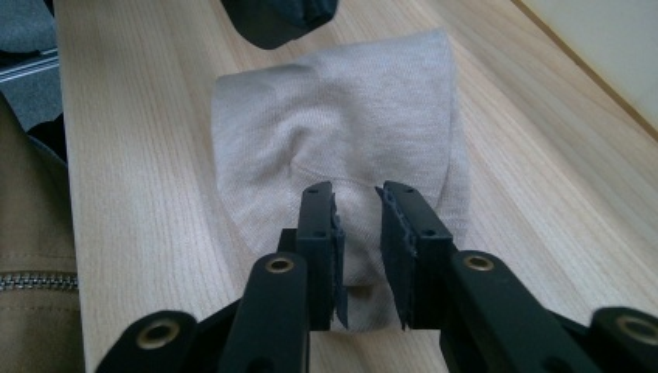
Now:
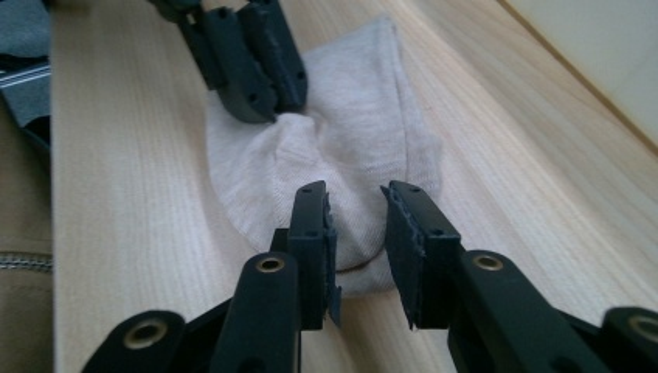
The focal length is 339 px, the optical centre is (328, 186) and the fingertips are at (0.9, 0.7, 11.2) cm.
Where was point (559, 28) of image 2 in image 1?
[582, 34]
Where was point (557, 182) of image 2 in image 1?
[583, 193]
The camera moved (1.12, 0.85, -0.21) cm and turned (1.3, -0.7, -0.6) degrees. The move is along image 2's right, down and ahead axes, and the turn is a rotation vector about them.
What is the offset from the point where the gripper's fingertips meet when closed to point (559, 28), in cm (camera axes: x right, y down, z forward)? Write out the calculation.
In image 1: (582, 34)
Lens distortion: small
Without the rotation = (582, 34) rotated by (-1.3, 0.7, 0.6) degrees = (588, 44)
Shift in x = 588 - 559 = 29 px
Pixels from centre = 588 - 328 = 260 px
Depth = (focal length · move right - pixels from centre · move ahead) / shift = (339 · 1.12 - 260 · (-0.21)) / 29 = (379.68 - (-54.6)) / 29 = 434.28 / 29 = 15.0 cm
Right of the camera ≈ 10.4 cm
Down from the camera ≈ -7.1 cm
From the fingertips = (right, down, depth) - fingertips = (10.4, -7.1, 15.0) - (0.9, 0.7, 11.2) = (9.5, -7.8, 3.8) cm
Between the fingers? no
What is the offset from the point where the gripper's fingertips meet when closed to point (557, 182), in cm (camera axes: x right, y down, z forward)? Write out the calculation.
In image 1: (583, 193)
Lens distortion: small
Without the rotation = (583, 193) rotated by (-1.3, 0.7, 0.6) degrees = (590, 204)
Shift in x = 590 - 557 = 33 px
Pixels from centre = 590 - 328 = 262 px
Depth = (focal length · move right - pixels from centre · move ahead) / shift = (339 · 1.12 - 262 · (-0.21)) / 33 = (379.68 - (-55.02)) / 33 = 434.7 / 33 = 13.2 cm
Right of the camera = (x - centre x) · depth / focal length = (557 - 328) · 13.2 / 339 = 8.9 cm
Down from the camera = (y - centre y) · depth / focal length = (182 - 186) · 13.2 / 339 = -0.2 cm
From the fingertips = (right, down, depth) - fingertips = (8.9, -0.2, 13.2) - (0.9, 0.7, 11.2) = (8.0, -0.9, 2.0) cm
Between the fingers? no
